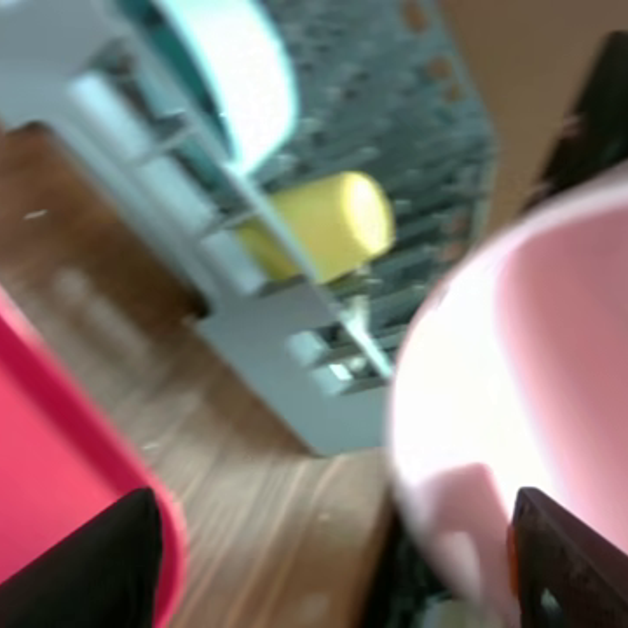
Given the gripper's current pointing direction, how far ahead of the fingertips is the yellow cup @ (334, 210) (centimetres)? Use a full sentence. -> Along where the gripper points, the separation between its tips and the yellow cup @ (334, 210) is 26.3 cm.
